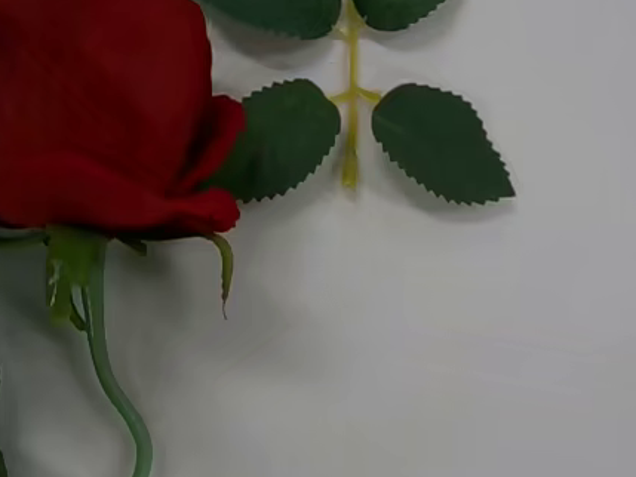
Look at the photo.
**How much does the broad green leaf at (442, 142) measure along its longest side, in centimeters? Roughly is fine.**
4 centimetres

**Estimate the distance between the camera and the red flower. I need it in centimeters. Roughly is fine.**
11 centimetres

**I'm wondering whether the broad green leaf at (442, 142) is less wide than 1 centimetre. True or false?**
False

